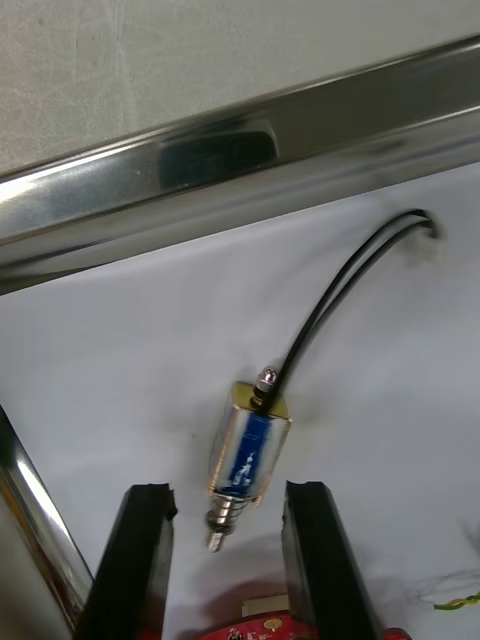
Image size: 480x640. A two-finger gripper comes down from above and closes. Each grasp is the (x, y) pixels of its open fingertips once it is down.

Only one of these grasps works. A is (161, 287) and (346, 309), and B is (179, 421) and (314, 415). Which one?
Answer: B

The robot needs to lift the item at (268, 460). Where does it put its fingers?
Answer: [[172, 450], [297, 477]]

